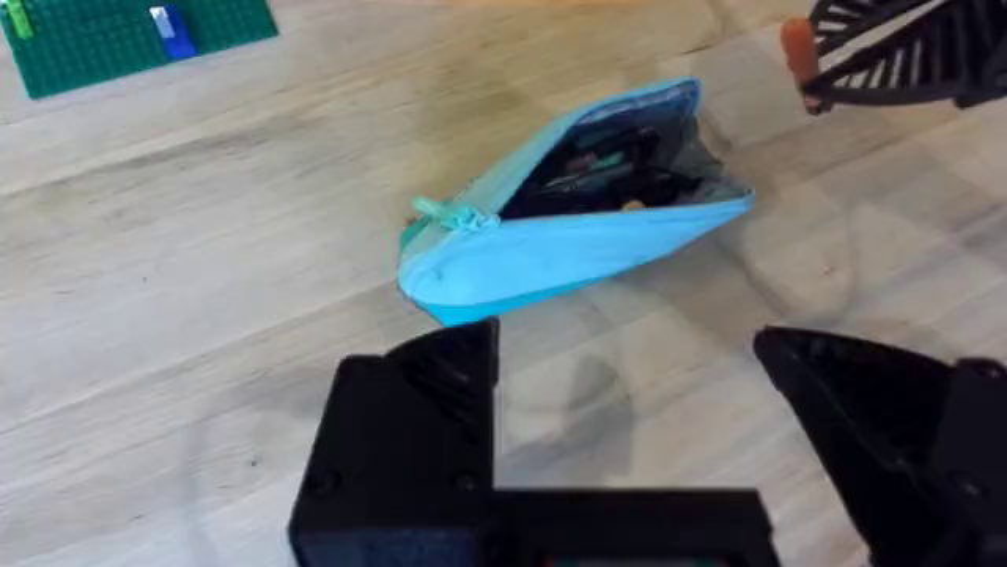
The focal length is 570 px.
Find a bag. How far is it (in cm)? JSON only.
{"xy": [614, 189], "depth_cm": 39.6}
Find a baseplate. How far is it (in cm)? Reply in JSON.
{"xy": [96, 41], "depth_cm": 37.6}
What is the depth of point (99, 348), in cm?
34.7
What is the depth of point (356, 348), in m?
0.376
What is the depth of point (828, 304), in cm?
45.2
